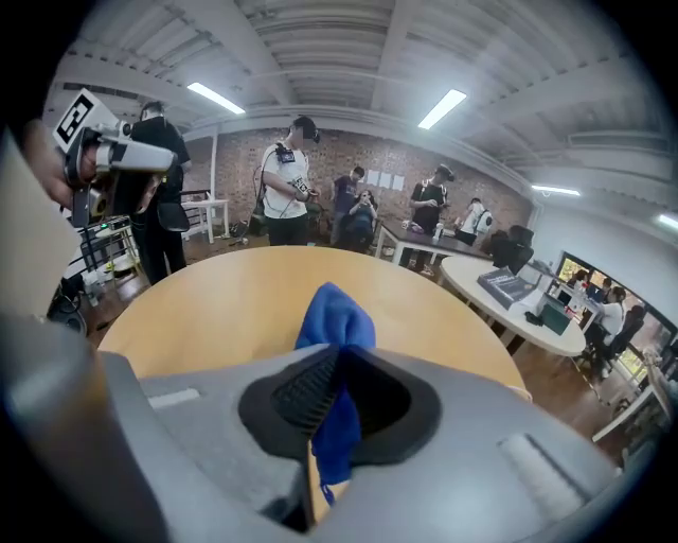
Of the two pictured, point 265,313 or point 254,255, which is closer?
point 265,313

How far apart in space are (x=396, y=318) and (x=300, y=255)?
45.0 cm

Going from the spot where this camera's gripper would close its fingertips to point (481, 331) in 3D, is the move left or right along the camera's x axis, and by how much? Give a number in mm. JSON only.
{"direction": "right", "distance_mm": 394}

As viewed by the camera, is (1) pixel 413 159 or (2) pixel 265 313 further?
(1) pixel 413 159

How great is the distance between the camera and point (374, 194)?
10.047 feet

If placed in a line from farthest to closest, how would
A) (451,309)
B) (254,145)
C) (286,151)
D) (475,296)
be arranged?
(254,145) → (286,151) → (475,296) → (451,309)

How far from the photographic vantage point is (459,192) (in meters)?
2.899

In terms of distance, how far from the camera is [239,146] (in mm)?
2654

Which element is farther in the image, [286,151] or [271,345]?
[286,151]

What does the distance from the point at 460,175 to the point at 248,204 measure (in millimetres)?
4789

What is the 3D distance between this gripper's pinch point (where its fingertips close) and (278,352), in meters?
0.205

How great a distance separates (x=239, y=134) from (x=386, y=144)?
3172mm

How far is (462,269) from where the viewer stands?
0.777 meters

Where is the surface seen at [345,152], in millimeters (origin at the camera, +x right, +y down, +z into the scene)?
(55, -2298, 2753)

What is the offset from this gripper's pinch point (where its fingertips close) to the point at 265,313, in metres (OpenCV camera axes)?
(-0.167, 0.048, 0.224)

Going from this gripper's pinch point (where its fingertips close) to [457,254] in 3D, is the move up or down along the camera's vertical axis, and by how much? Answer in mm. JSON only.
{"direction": "up", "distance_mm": 184}

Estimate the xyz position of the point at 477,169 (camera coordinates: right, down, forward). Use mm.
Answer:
(3042, -2251, 2629)

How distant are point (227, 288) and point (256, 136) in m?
3.935

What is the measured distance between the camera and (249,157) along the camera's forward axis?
2769mm

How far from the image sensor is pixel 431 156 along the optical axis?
2669mm

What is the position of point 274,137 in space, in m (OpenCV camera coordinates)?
(-1.414, -2.721, 2.617)

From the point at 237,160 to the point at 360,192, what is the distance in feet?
9.347

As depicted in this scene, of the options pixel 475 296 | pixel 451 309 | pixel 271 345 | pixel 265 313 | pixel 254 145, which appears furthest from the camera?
pixel 254 145

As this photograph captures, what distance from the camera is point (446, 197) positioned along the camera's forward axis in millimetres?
1774

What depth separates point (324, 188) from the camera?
3052 millimetres

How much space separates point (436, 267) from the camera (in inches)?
109.52

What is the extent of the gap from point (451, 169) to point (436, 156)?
0.436 m
